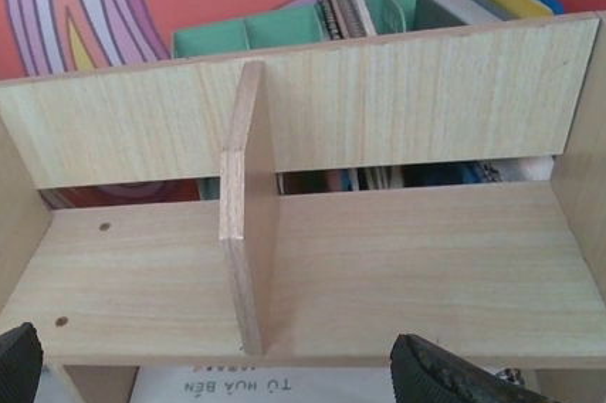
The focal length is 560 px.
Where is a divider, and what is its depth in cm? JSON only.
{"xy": [249, 200], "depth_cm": 27.4}
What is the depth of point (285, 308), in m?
0.34
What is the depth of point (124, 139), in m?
0.39
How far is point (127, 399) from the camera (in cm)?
44.7
